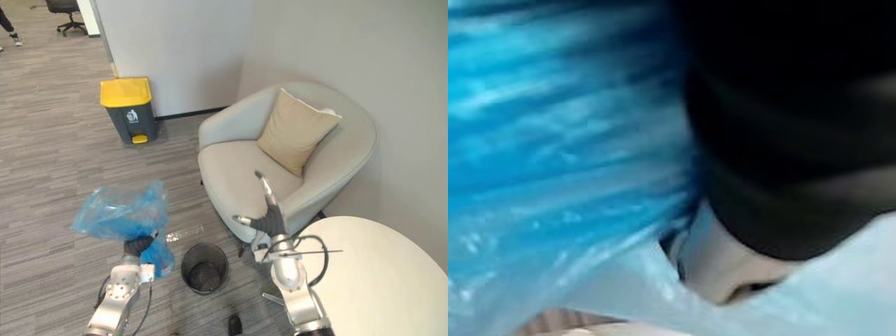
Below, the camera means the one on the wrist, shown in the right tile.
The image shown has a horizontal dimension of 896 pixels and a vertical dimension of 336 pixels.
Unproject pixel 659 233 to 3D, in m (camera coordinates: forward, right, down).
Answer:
(0.109, -0.003, 0.015)

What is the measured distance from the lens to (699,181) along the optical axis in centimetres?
9.5

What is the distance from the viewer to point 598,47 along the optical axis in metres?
0.082

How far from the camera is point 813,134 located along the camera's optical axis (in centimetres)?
6.6

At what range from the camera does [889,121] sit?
0.063 meters

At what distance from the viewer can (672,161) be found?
9.6cm

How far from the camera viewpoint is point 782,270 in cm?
9.0

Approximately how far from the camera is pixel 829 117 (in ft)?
0.211

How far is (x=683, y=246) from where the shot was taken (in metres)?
0.105

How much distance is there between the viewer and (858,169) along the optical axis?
0.068 metres
